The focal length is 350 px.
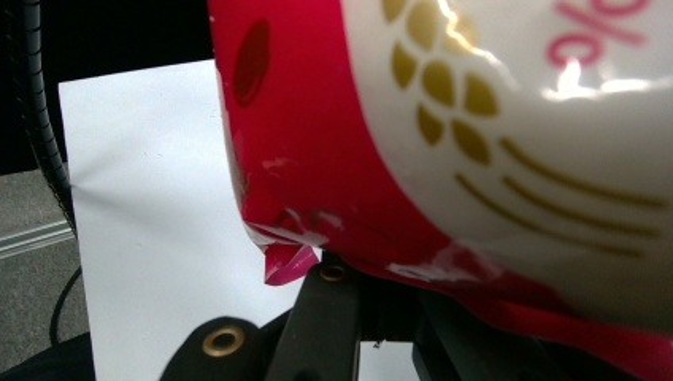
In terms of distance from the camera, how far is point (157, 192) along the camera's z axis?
233 mm

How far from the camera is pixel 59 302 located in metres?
0.871

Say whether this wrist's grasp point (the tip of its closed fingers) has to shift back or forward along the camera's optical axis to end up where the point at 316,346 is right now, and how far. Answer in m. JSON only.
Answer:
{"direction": "back", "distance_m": 0.056}

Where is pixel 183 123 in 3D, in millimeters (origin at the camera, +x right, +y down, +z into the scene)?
(-131, -58, 295)

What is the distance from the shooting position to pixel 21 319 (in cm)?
83.9

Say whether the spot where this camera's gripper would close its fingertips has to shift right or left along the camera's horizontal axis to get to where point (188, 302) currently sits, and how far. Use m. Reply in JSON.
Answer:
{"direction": "left", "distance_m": 0.085}

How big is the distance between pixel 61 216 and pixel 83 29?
0.648 metres

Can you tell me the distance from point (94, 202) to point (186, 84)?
16.7 cm

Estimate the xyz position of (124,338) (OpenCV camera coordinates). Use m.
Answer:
(-0.100, 0.070, 0.162)

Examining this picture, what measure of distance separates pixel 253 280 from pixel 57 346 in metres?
0.212

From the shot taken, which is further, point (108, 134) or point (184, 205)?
point (108, 134)

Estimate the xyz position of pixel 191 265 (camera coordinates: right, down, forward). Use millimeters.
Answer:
(-82, 43, 194)

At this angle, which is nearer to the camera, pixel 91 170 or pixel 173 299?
pixel 173 299

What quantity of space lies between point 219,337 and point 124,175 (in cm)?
22.6

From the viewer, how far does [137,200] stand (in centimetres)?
22.7

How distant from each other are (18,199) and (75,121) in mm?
1157

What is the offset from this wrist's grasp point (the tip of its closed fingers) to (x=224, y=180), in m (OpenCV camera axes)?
(-0.088, -0.014, 0.134)

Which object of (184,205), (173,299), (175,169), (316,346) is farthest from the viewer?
(175,169)

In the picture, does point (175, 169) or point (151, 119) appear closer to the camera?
point (175, 169)

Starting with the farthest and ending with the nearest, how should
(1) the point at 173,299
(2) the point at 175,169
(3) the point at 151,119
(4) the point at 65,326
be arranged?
(4) the point at 65,326 → (3) the point at 151,119 → (2) the point at 175,169 → (1) the point at 173,299

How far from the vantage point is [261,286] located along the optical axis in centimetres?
18.7

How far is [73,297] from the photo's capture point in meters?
0.888

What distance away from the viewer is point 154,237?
0.206m

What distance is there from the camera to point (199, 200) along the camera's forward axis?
231 mm

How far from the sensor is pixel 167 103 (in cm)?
31.6

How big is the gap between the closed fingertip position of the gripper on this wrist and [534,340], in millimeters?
63

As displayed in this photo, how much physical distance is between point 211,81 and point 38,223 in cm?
106.6
